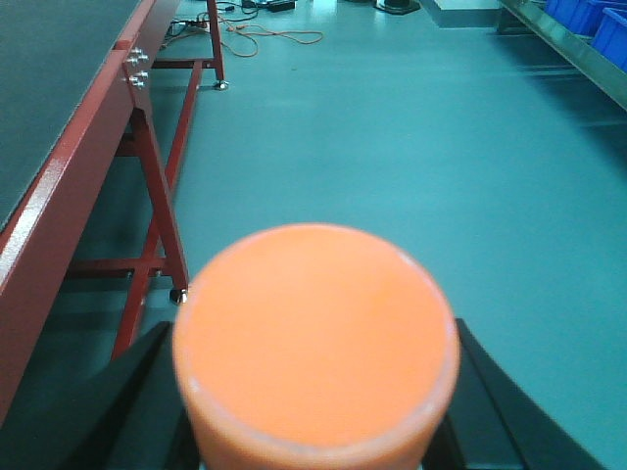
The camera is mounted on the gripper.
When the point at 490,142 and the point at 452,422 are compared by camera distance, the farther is the point at 490,142.
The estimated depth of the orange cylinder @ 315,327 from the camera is 0.1 metres.
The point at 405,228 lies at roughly 1.7 metres from the camera.
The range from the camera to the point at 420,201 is 1.8 metres.
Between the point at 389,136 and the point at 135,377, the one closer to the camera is the point at 135,377.
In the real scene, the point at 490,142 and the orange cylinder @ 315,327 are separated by 2.1 metres, point to point.
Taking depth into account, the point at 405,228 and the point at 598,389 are 0.7 metres apart.
